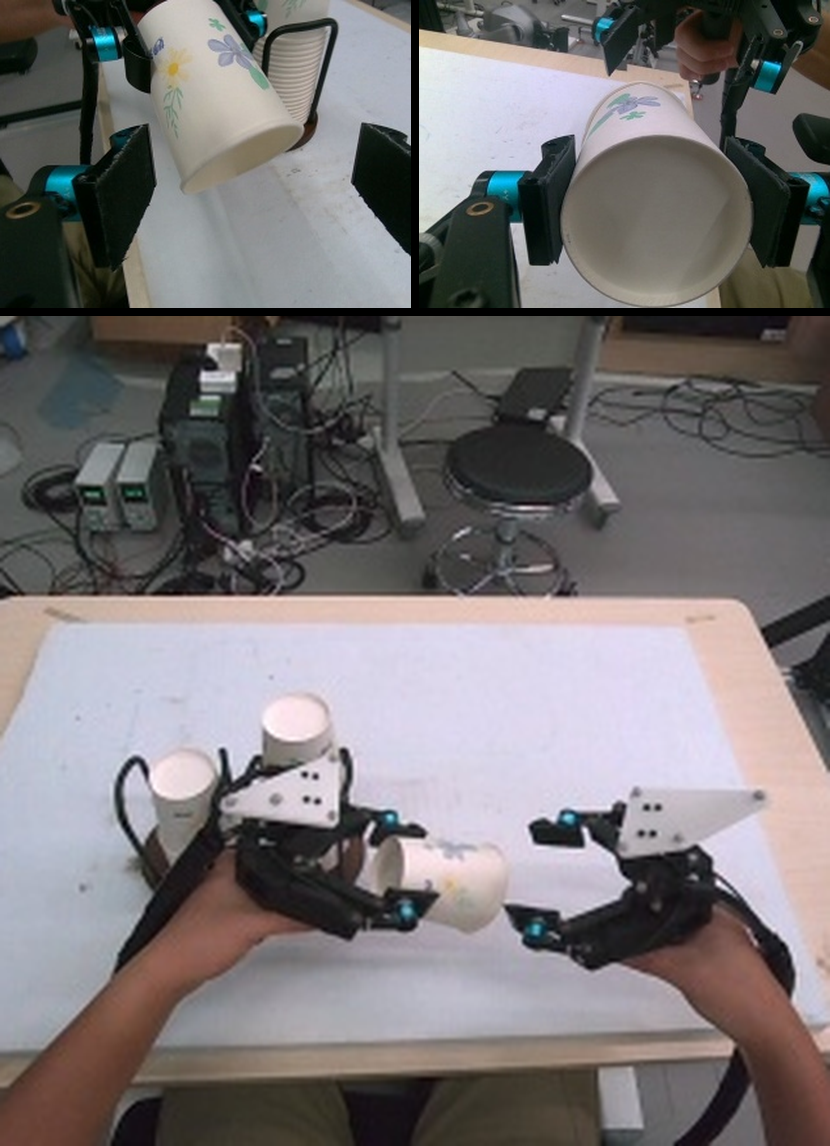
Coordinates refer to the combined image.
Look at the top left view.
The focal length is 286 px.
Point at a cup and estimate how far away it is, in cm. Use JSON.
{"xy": [216, 84], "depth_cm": 11.6}
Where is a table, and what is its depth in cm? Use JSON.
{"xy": [386, 79], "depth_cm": 39.8}
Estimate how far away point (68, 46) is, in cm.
193.6
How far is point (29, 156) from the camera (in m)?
1.225
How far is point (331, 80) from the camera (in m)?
0.399
